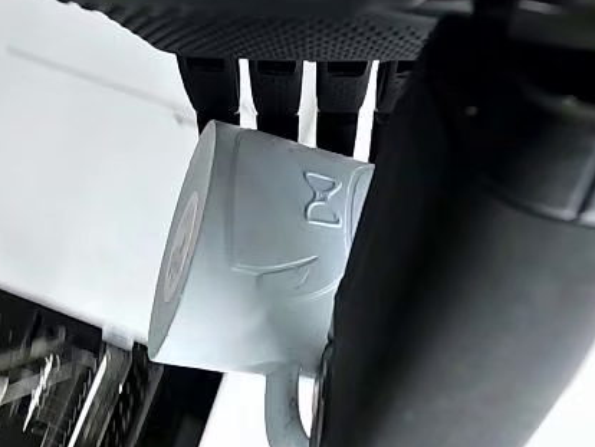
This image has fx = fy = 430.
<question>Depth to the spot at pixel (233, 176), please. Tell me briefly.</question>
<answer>That's 0.103 m.</answer>
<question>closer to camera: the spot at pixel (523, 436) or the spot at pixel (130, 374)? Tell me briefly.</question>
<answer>It looks like the spot at pixel (523, 436) is nearer.</answer>
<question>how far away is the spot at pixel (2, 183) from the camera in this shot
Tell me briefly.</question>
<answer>I'd estimate 0.807 m.</answer>
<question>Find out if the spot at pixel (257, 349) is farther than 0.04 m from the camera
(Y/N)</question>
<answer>Y</answer>
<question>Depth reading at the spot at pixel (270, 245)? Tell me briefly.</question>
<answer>Somewhere near 0.100 m.</answer>
